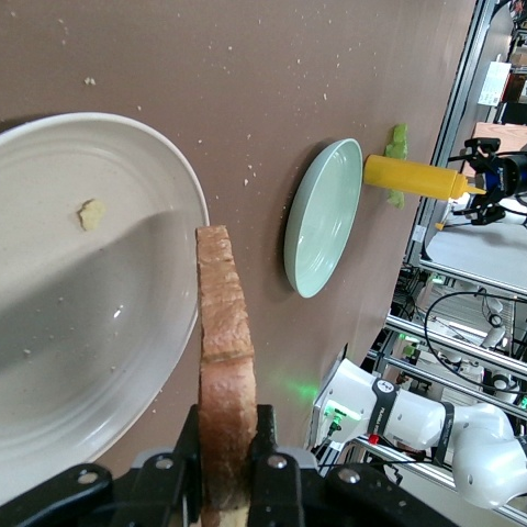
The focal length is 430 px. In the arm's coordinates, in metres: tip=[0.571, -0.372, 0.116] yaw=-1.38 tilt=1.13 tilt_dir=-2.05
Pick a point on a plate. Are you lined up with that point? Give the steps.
Plate: at (47, 328)
Spot straight below the gripper: (34, 321)
Error right in the picture ≈ 0.004 m
Error up in the picture ≈ -0.009 m
Picture right, in the arm's axes = (cos(yaw), sin(yaw)) = (cos(-1.38), sin(-1.38)) = (0.190, -0.982)
Picture up, in the arm's axes = (-sin(yaw), cos(yaw)) = (0.982, 0.190)
Move = error right × picture right + error up × picture up = 0.004 × (0.190, -0.982) + (-0.009) × (0.982, 0.190) = (-0.008, -0.006) m
New position = tip + move = (0.571, -0.372) + (-0.008, -0.006) = (0.563, -0.378) m
Distance to move = √((-0.008)² + (-0.006)²) = 0.010 m
Lined up (within 0.02 m)? 0.010 < 0.02, so yes
